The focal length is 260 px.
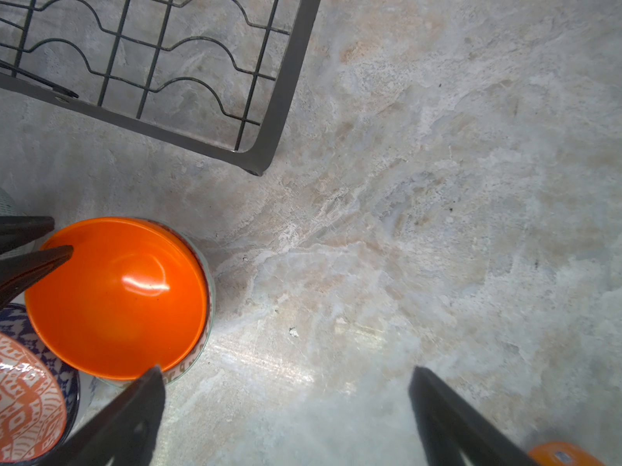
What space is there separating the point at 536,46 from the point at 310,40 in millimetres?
184

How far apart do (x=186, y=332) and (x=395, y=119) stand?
8.93 inches

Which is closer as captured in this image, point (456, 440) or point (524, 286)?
point (456, 440)

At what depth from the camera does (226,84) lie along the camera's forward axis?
0.761 feet

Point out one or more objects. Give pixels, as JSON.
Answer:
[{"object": "blue-white bowl", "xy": [70, 375]}]

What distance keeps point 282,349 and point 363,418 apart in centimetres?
8.9

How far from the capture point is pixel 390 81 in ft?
0.759

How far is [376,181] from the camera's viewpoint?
0.760 ft

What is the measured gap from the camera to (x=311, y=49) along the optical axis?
0.232 meters

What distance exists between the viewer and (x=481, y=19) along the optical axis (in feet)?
0.755

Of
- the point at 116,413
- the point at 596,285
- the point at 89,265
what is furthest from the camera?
the point at 596,285

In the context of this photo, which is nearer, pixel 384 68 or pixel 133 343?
pixel 133 343

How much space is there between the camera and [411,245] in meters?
0.231

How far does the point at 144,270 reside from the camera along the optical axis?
6.92 inches

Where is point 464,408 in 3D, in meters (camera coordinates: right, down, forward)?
(0.041, 0.044, 0.074)

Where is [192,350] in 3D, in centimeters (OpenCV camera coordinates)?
(-7.7, 7.1, 16.3)

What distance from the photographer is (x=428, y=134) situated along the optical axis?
231mm

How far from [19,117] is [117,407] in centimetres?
33.0
